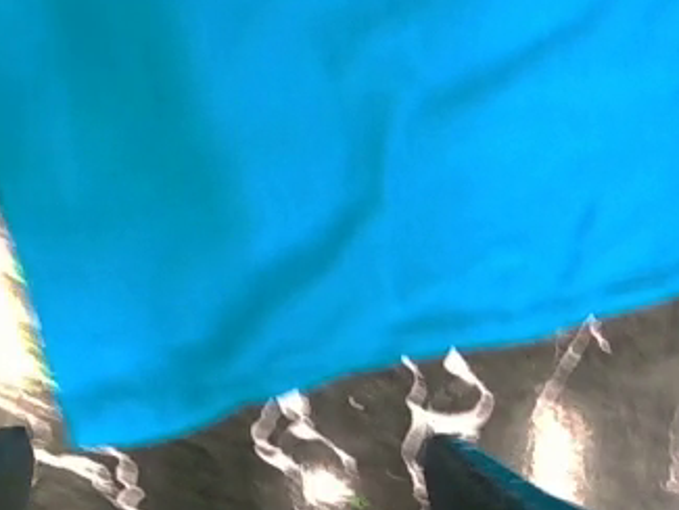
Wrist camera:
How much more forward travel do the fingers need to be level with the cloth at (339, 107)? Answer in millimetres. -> 93 mm
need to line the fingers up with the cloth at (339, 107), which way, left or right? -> Right
